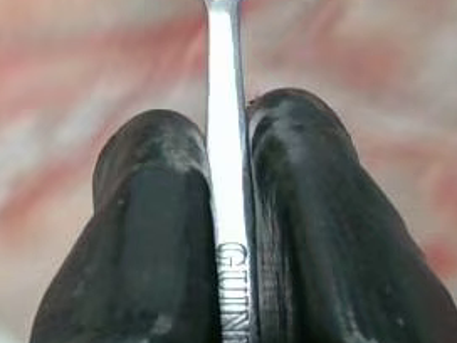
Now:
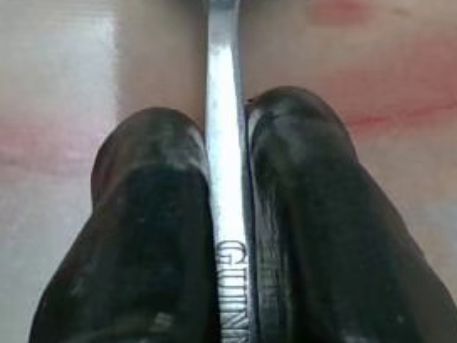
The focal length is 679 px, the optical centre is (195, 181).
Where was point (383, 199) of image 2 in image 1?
on the gripper
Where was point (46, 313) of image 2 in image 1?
on the gripper
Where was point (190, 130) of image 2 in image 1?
on the gripper
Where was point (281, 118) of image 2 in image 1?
on the gripper
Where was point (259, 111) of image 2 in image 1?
on the gripper
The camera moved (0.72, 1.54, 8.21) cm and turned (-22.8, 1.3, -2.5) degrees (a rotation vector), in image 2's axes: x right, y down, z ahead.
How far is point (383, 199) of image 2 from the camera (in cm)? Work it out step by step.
Same point in image 1: it moves with the camera, so can't triangulate
Depth by eye ≈ 7.1 cm
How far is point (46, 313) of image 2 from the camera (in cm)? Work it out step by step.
Same point in image 1: it moves with the camera, so can't triangulate
Depth by eye ≈ 6.3 cm
